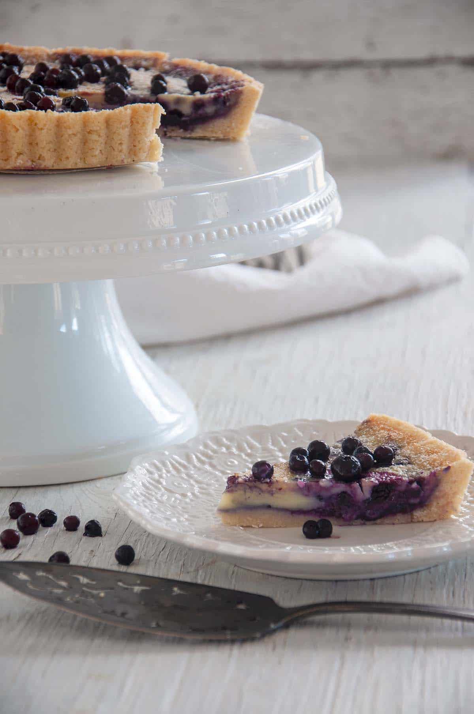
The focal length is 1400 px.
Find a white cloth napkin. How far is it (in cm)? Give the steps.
Location: (278, 290)
Edges: (124, 313), (464, 255)
Apparent span = √((464 - 124)² + (313 - 255)²) = 345 px
Actual span ≈ 24.0 cm
Depth = focal length × actual span / apparent span = 1400 × 24.0 / 345 = 97.4 cm
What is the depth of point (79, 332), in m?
0.778
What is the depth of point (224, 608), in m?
0.635
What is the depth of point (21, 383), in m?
0.769
